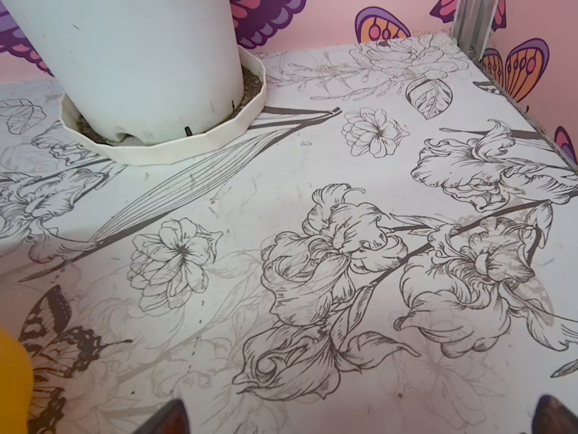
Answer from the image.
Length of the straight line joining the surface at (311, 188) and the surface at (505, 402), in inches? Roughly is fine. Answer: 7in
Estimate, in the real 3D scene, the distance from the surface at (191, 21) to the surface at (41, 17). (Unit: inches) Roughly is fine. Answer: 3in
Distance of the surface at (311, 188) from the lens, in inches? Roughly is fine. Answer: 10in
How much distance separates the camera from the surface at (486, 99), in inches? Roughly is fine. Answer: 12in
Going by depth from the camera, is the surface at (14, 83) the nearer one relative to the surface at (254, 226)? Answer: No
